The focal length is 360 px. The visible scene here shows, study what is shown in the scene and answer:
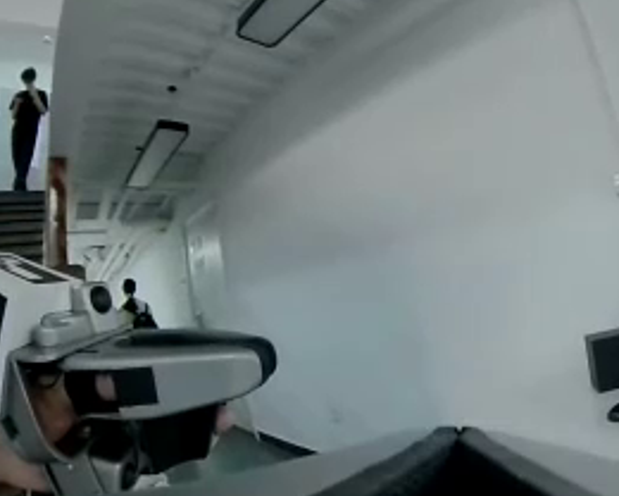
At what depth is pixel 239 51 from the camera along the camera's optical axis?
225.2cm

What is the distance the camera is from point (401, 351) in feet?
5.493

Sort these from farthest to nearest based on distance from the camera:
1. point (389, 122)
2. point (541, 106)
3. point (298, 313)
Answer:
point (298, 313) > point (389, 122) > point (541, 106)

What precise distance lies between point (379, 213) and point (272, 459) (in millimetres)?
2268

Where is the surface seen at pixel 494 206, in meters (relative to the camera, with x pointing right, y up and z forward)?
(0.674, 0.165, 1.218)

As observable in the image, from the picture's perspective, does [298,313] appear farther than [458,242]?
Yes

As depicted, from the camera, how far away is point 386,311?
174.1cm

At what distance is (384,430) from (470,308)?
929mm

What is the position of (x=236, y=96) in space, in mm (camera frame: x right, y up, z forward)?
(-597, 1134, 2809)

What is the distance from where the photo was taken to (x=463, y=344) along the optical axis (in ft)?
4.468

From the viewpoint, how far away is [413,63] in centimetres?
154.4

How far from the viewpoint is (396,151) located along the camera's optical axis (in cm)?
164.1

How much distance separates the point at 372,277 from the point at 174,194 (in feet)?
11.480

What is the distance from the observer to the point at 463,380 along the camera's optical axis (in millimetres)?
1368

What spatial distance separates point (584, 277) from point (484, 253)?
0.404 m

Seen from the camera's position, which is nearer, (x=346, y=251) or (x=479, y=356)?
(x=479, y=356)

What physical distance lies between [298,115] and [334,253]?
955 mm

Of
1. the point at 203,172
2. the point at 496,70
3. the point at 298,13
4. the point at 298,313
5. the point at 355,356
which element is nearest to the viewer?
the point at 496,70

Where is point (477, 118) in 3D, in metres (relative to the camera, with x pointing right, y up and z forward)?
(0.625, 0.528, 1.266)

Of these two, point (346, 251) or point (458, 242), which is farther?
point (346, 251)

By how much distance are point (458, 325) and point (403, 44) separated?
1.353 m

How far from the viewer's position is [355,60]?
1887mm

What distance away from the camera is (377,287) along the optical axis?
1.788 metres
